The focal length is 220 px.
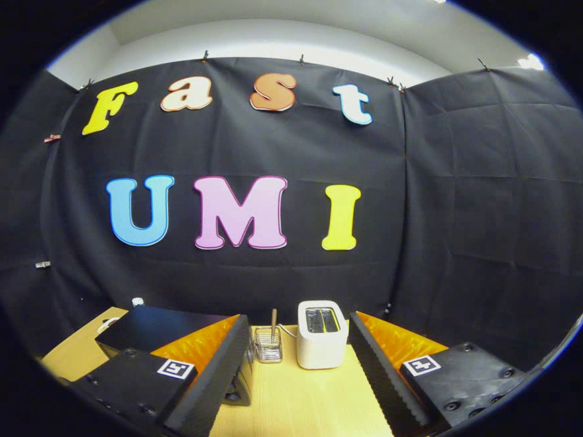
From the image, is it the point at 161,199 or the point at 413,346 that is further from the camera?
the point at 161,199

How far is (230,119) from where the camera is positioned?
844 mm

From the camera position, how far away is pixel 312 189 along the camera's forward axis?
94.8cm

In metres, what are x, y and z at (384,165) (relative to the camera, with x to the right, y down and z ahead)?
(0.481, -0.323, 1.028)

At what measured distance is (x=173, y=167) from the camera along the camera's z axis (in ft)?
2.681

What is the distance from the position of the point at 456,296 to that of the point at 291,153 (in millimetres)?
1081

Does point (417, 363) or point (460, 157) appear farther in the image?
point (460, 157)

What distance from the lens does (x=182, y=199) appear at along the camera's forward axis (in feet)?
2.732

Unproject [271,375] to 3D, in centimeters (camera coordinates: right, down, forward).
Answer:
(-5.9, 46.6, 41.8)

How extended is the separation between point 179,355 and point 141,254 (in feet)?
3.103

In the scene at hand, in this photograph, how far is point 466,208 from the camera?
74.2 cm

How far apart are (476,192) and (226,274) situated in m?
1.183

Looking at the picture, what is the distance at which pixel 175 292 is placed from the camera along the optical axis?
0.825 metres

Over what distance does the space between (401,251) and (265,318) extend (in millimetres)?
803

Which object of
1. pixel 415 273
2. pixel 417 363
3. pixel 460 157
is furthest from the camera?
pixel 415 273

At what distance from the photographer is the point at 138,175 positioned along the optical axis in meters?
0.776

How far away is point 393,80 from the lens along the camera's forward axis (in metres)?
1.043

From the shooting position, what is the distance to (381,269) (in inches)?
41.10

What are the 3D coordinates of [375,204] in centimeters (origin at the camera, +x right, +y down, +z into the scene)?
(41.8, -8.4, 102.0)

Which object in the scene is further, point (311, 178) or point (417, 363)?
point (311, 178)

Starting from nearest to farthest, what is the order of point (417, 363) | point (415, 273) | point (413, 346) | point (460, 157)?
point (417, 363), point (413, 346), point (460, 157), point (415, 273)

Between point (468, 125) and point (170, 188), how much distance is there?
1.416 metres

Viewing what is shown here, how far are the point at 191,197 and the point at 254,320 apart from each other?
694 mm
